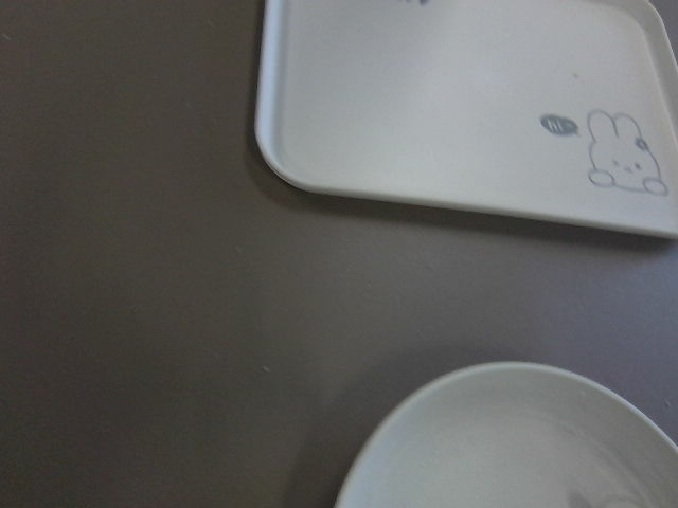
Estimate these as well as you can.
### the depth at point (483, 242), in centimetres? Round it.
Depth: 28cm.

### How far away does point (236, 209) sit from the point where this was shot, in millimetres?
I'd estimate 254mm.

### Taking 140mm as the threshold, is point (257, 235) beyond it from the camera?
yes

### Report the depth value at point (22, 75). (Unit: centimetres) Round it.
Roughly 26cm.

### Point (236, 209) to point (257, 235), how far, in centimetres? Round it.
About 2cm apart.

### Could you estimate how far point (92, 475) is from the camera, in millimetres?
Close to 199mm.

